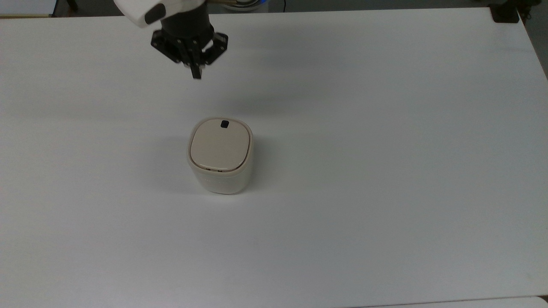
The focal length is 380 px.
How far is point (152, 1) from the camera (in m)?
0.492
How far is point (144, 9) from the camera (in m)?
0.490
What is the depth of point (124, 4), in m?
0.497
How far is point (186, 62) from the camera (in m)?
0.664
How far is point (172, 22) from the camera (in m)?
0.553
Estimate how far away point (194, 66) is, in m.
0.681
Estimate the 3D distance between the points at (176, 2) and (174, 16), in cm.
3.7
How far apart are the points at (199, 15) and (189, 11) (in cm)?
1.6
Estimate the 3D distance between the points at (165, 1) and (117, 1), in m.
0.066
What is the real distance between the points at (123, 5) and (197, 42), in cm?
13.6
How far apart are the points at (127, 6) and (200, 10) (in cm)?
10.2
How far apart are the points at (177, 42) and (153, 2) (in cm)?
12.1
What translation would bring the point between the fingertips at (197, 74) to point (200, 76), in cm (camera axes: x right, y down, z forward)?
0.6, 0.6, -0.8
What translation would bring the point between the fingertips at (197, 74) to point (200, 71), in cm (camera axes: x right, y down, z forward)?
0.9, -0.1, -1.7
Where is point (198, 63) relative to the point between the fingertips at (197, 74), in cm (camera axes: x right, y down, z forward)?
1.0, -0.9, -4.4
